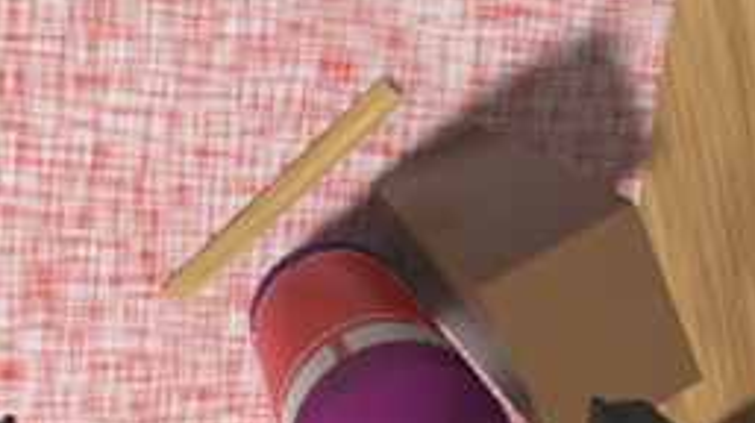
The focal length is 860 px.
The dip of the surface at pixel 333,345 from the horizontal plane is 90°.
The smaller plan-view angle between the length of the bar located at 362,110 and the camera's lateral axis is 41°.
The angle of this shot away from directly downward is 22°.
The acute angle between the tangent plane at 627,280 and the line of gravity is 90°.
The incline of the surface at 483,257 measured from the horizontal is 90°.
